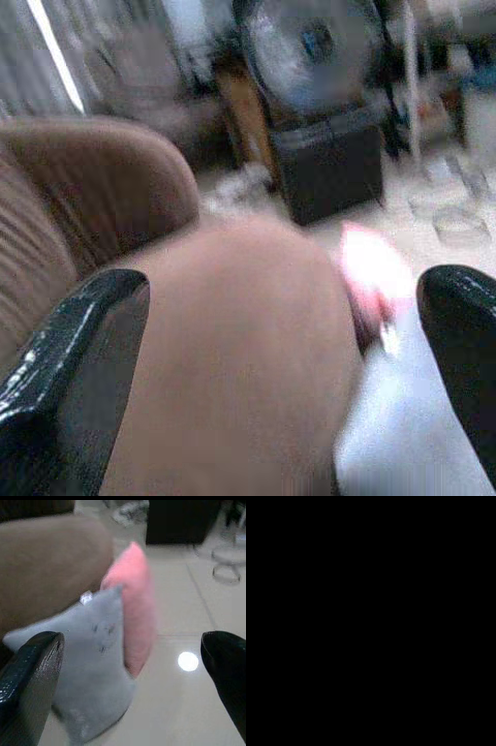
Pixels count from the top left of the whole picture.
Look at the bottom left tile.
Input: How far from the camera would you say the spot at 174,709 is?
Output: I'd say 652 mm.
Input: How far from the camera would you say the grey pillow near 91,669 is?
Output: I'd say 438 mm.
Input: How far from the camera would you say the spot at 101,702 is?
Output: I'd say 498 mm.
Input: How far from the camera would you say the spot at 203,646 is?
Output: I'd say 107 mm.
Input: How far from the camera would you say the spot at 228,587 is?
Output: I'd say 1070 mm.
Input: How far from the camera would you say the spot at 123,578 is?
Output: I'd say 531 mm.
